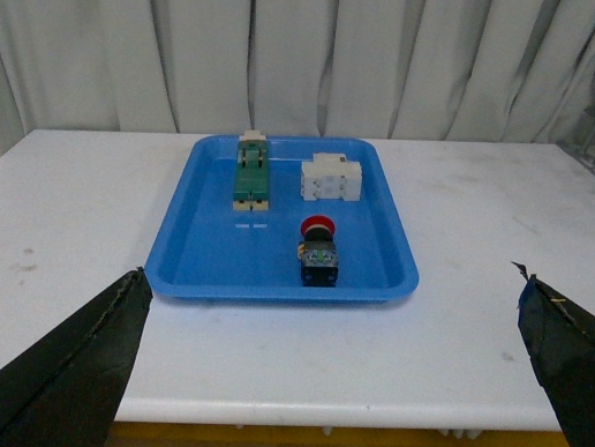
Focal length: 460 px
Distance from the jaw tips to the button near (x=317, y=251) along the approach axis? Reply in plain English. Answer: Along the gripper's pointing direction, the button near (x=317, y=251) lies ahead of the fingertips by 27.6 cm.
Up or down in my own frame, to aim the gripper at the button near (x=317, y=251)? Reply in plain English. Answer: For pointing at the button near (x=317, y=251), the required vertical shift in the gripper's own frame is down.
